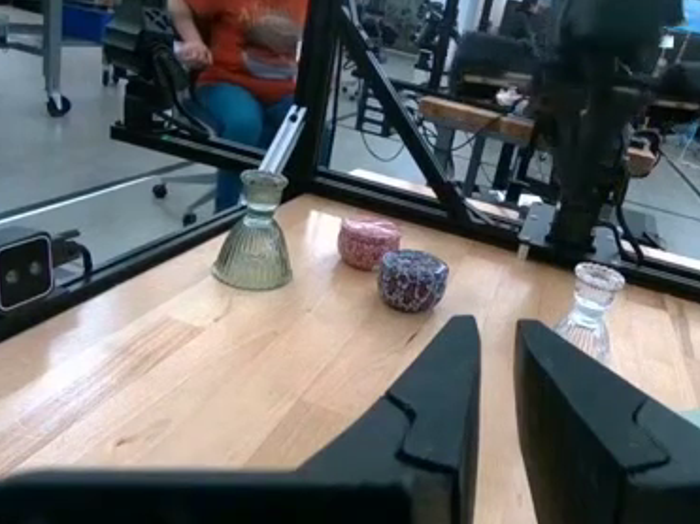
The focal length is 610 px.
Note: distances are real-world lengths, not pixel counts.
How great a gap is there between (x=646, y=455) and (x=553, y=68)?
38.9 centimetres

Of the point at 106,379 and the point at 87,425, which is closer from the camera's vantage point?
the point at 87,425

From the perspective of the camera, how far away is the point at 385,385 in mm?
430

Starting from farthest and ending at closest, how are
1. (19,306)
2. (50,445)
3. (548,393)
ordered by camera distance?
(19,306) > (50,445) > (548,393)

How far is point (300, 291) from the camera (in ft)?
1.792

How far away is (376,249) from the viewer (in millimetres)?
603

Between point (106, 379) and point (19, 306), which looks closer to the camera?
point (106, 379)

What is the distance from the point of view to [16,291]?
427mm

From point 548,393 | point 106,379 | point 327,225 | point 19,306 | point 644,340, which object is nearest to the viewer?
point 548,393

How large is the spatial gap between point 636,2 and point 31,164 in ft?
10.109

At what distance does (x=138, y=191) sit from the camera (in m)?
2.946

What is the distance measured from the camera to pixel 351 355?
462mm

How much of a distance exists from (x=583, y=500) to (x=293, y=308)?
45.5 centimetres

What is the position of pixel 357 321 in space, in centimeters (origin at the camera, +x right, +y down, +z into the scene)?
(0.9, 4.9, 51.3)

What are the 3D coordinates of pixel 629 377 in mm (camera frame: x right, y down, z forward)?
(236, 99, 489)

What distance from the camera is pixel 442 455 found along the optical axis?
6.2cm

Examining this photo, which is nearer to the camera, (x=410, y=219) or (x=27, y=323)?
(x=27, y=323)

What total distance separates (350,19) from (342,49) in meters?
0.042

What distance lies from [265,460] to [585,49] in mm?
321

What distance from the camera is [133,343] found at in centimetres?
43.5

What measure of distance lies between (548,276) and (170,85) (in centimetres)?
57.6

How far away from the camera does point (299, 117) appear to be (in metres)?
0.759

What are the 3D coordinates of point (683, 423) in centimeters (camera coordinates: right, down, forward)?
(3.7, 1.8, 6.4)
